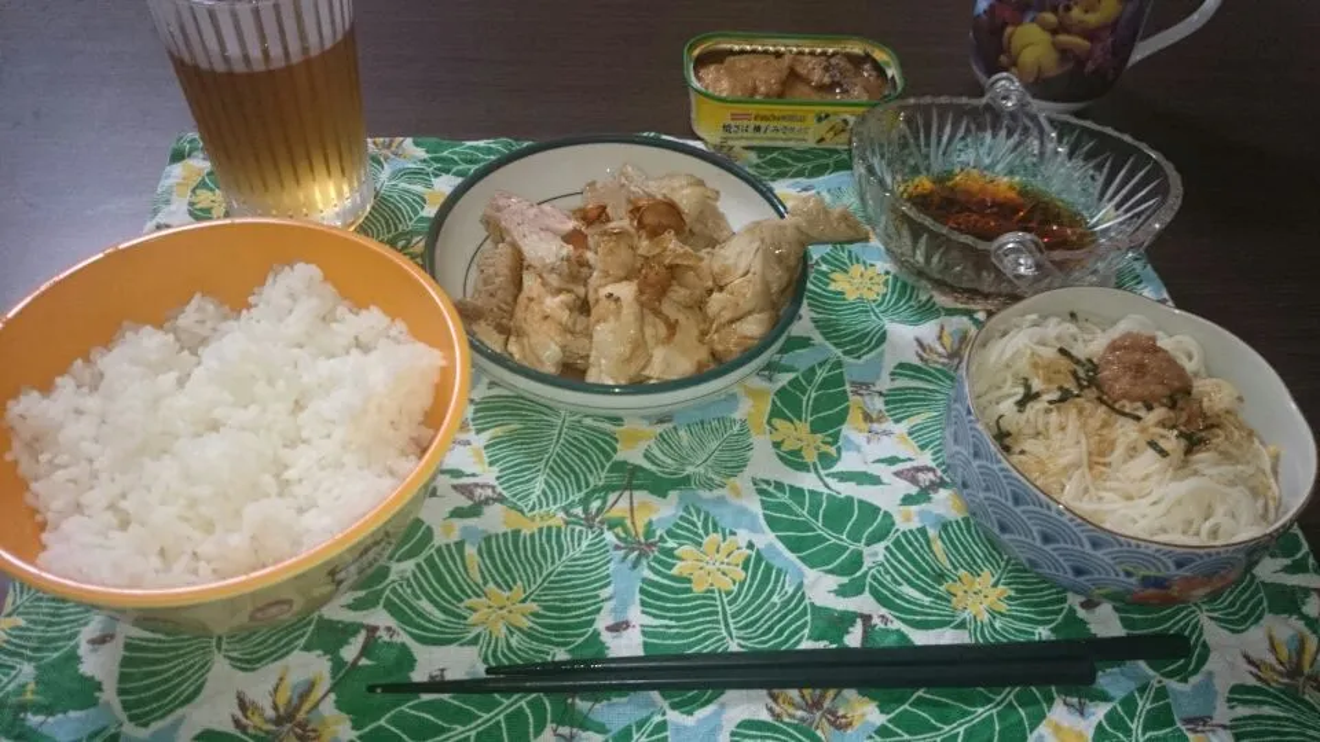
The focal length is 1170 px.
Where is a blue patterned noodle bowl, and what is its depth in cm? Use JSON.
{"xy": [1069, 532], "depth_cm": 33.7}
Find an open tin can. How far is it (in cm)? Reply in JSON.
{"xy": [783, 111], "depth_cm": 49.0}
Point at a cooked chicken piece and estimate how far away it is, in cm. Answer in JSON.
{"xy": [766, 271], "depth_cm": 40.2}
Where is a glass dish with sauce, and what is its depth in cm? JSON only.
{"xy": [1007, 195], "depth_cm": 47.1}
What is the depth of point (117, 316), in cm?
36.6
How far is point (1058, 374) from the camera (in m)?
0.38
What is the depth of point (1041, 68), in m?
0.52
